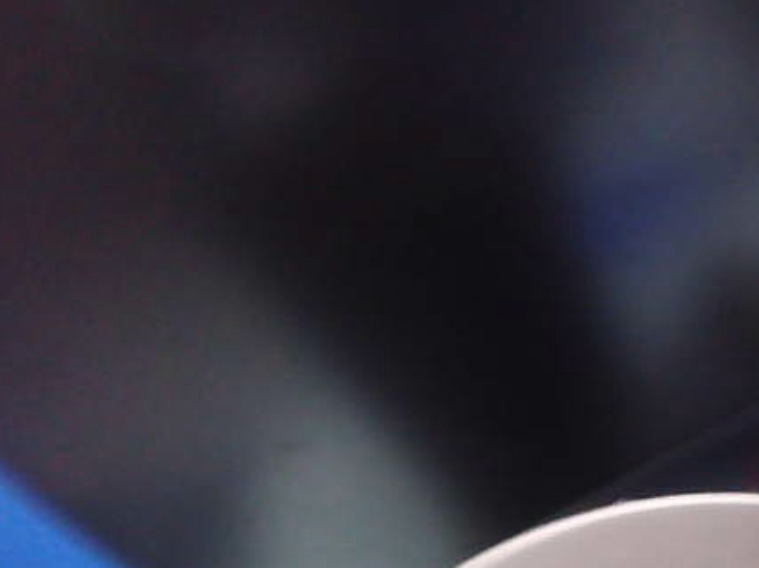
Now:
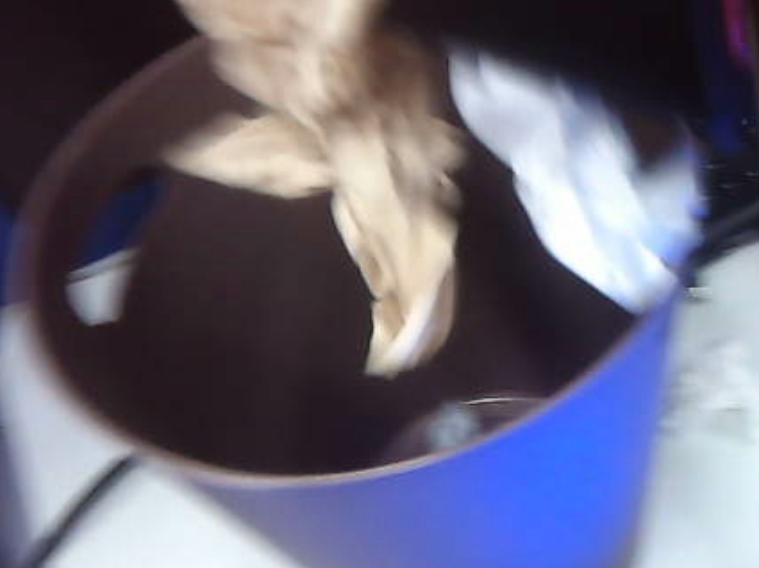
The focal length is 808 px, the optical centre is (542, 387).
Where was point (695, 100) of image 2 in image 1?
moved
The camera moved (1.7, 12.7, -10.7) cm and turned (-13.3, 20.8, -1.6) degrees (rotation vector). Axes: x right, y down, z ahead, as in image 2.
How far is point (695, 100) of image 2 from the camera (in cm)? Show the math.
Same point in image 1: it moved, so can't triangulate
Depth by eye ≈ 16.9 cm
